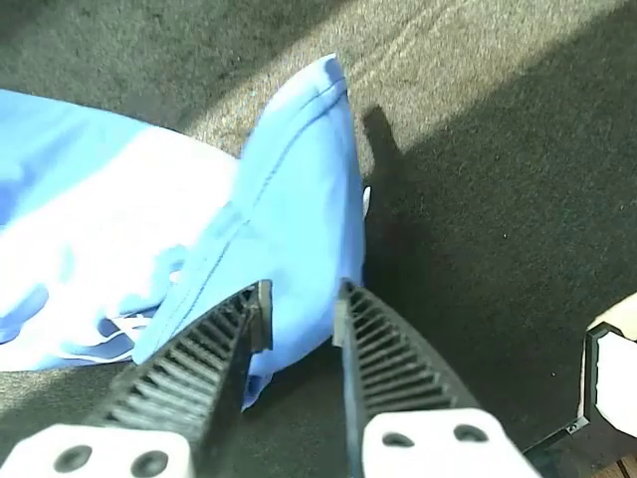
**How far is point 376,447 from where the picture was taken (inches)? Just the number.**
2.9

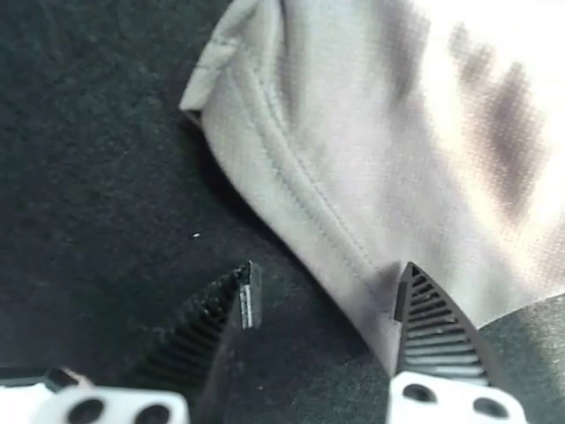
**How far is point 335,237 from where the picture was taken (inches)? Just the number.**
5.3

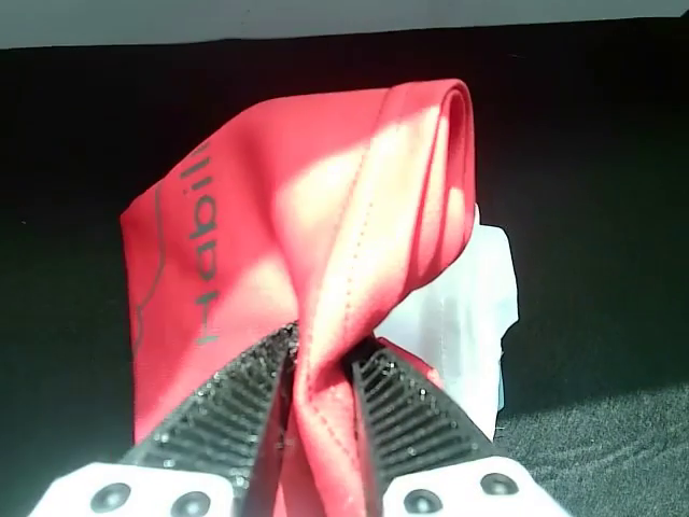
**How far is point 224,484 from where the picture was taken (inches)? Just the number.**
3.0

